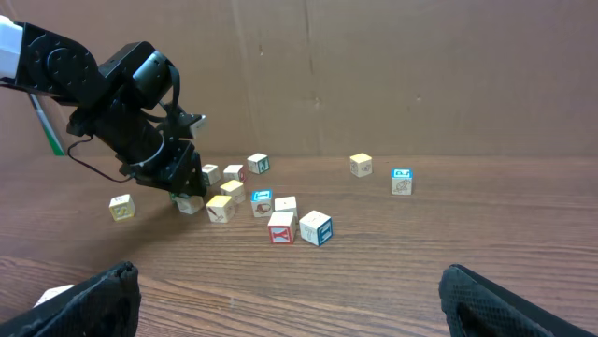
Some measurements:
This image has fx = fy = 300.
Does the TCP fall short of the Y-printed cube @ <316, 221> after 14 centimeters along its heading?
yes
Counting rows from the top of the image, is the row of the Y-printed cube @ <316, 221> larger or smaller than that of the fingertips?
smaller
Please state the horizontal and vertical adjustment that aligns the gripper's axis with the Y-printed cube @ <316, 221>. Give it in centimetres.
right 2 centimeters, then down 15 centimeters
